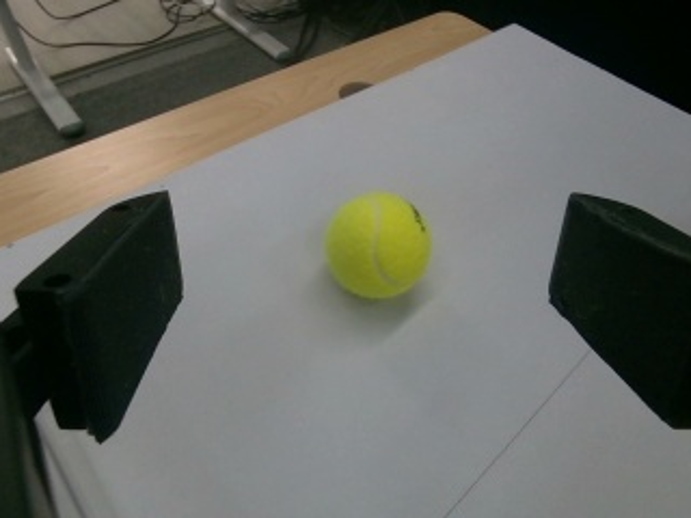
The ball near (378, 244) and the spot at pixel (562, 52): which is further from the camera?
The spot at pixel (562, 52).
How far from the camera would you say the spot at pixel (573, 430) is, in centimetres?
26.9 centimetres.
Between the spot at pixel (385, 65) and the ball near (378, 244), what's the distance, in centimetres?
35.2 centimetres.
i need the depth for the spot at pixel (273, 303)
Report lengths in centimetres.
30.0 centimetres.
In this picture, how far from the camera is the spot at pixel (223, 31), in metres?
1.895 metres.
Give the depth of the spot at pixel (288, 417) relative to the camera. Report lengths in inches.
10.0 inches.
